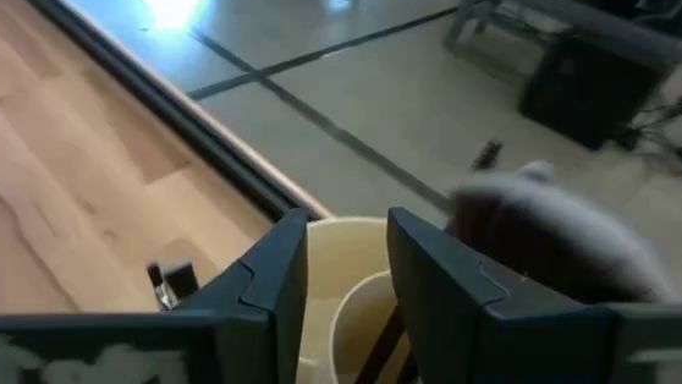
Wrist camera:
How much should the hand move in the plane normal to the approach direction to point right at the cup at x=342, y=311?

0.2 cm to the left / 3.6 cm down.

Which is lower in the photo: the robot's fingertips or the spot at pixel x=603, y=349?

The spot at pixel x=603, y=349.

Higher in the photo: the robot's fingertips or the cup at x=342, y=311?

The robot's fingertips.

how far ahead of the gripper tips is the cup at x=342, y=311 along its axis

Roughly 0.8 cm.

